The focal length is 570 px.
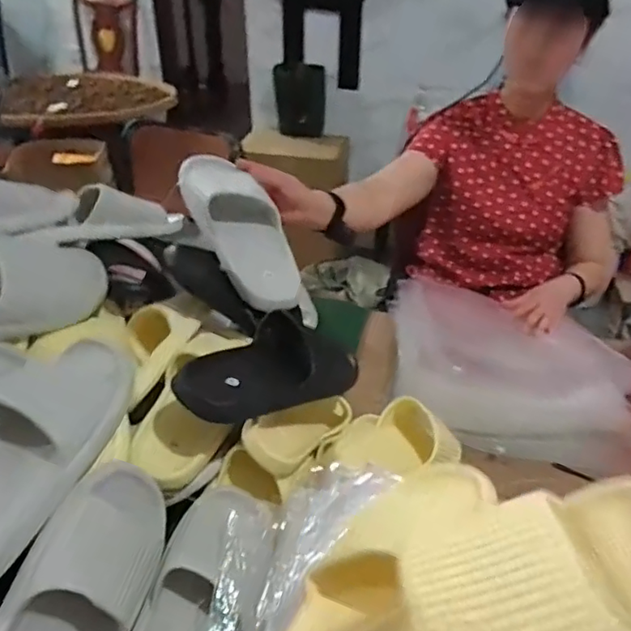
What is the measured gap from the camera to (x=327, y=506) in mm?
540

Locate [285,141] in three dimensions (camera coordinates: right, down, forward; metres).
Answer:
(-0.108, -0.684, 2.468)

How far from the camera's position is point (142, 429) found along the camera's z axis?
24.71 inches

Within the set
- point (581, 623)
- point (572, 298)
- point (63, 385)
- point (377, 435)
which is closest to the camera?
point (581, 623)

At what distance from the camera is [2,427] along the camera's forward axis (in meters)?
0.55

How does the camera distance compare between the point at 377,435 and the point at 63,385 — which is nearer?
the point at 63,385

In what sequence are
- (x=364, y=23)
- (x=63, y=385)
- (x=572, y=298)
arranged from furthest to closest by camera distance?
(x=364, y=23), (x=572, y=298), (x=63, y=385)

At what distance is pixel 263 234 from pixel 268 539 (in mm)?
421

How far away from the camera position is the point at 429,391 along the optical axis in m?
0.78

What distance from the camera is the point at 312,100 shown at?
2407 millimetres

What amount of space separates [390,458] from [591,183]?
0.78m

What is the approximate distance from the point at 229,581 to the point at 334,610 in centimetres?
14.1

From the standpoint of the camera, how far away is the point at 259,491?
622mm

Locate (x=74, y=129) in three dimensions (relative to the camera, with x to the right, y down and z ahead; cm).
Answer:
(-97.8, -74.1, 260.1)

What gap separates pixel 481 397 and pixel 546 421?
0.303 feet

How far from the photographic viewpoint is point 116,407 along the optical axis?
582 millimetres

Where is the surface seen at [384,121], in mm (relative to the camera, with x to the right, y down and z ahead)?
(290, -759, 2425)

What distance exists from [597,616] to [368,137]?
238.9 centimetres

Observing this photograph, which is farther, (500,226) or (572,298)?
(500,226)

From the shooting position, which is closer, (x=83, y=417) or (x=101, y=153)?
(x=83, y=417)

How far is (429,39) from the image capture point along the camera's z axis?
2281mm

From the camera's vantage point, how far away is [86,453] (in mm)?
545

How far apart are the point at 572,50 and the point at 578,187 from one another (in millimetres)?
241
